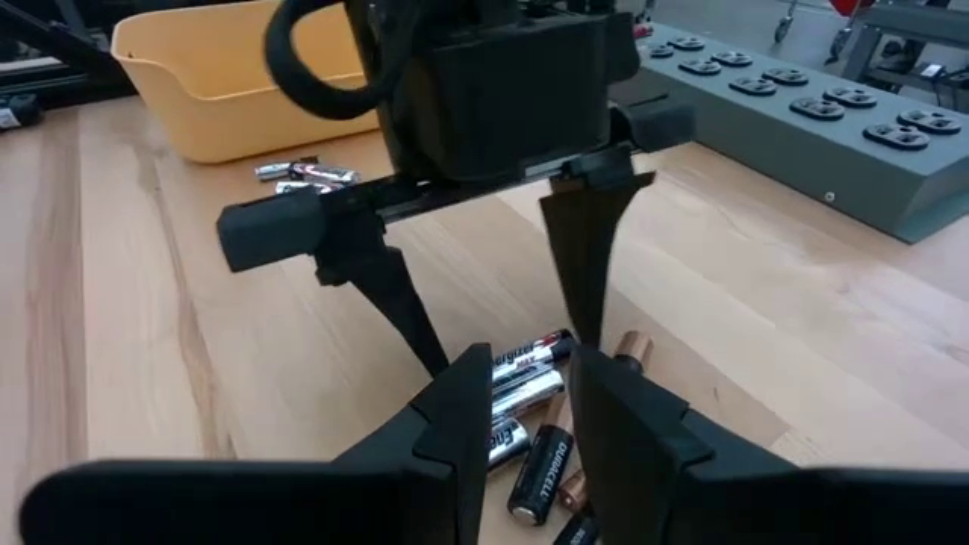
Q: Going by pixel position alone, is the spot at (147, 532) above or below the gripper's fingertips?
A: below
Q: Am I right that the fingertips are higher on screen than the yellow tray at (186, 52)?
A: no
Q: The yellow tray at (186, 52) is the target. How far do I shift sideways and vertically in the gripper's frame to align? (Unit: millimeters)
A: 257 mm to the left, 87 mm up
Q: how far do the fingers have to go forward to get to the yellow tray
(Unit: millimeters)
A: roughly 340 mm
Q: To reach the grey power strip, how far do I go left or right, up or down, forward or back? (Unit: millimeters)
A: 214 mm to the right, 25 mm up, 202 mm forward
